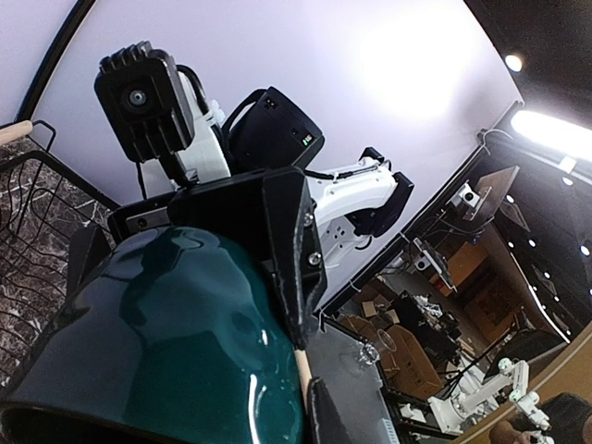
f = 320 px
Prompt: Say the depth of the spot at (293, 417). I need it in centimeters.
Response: 6.6 centimeters

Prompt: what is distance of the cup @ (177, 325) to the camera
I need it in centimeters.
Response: 6.1 centimeters

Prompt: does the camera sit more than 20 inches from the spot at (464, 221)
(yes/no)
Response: Yes

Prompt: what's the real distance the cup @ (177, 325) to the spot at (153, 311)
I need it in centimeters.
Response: 0.7 centimeters

